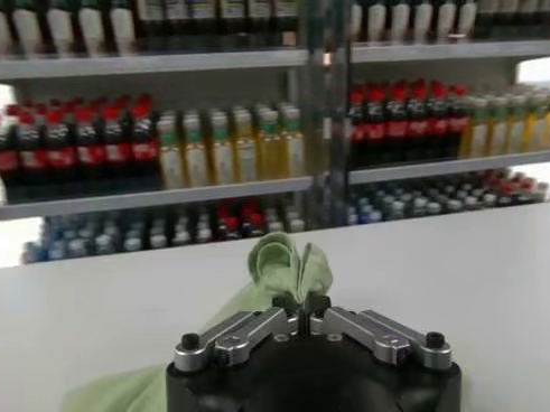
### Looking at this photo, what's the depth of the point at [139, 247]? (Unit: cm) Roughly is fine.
The point at [139, 247] appears at a camera distance of 111cm.

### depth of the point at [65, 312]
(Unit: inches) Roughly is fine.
The camera is separated from the point at [65, 312] by 17in.

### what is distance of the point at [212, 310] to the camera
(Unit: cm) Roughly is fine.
The estimated depth of the point at [212, 310] from the camera is 42cm.

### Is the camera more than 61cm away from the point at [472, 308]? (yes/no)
No

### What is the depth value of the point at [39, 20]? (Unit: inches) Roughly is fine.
In camera coordinates, the point at [39, 20] has a depth of 36in.

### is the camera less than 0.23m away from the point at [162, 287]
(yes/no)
No

